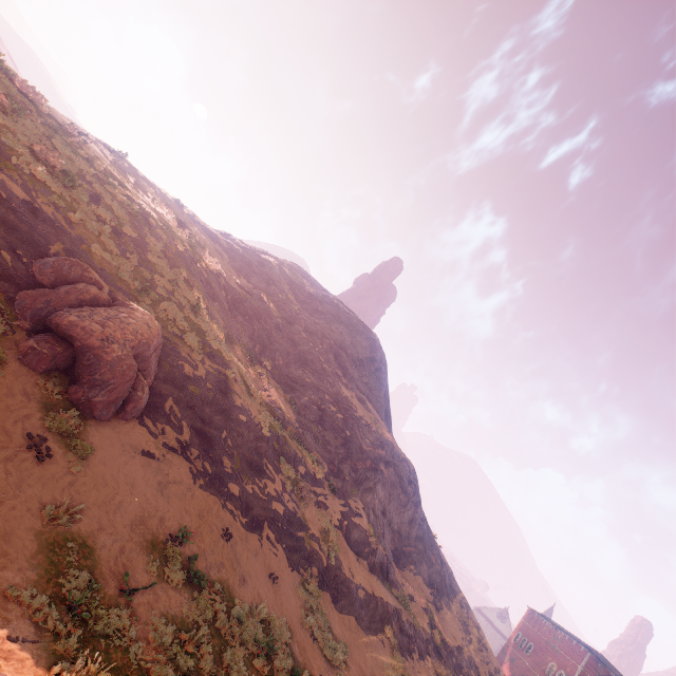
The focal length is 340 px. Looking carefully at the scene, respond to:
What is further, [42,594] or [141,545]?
[141,545]

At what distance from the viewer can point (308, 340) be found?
36125 mm

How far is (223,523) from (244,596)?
259 centimetres

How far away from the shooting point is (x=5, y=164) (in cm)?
1196

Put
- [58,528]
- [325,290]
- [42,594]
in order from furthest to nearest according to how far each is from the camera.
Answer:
[325,290] > [58,528] > [42,594]

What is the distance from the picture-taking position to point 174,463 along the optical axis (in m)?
12.0

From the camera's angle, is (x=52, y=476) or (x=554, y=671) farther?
(x=554, y=671)

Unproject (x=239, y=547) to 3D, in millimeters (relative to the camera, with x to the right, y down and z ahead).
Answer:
(-3618, 7681, 12383)

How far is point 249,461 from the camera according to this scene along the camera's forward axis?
16.0 metres

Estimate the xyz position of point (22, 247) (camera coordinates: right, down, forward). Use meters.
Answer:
(-10.18, -2.92, 10.91)

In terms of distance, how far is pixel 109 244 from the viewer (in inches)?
607

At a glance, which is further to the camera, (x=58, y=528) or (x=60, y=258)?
(x=60, y=258)

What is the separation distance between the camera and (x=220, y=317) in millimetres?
24719

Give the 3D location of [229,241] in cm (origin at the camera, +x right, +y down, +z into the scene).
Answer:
(-1237, -1104, 3862)

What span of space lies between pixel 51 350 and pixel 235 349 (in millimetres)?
14753

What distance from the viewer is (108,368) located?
10117 mm

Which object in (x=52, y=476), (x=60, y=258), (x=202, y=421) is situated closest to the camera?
(x=52, y=476)

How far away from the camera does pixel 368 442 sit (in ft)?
97.6

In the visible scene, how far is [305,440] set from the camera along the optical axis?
938 inches

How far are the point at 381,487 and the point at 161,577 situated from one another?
73.5ft

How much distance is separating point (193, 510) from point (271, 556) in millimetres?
4616

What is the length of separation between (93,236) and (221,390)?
8.58 metres

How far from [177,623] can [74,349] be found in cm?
783
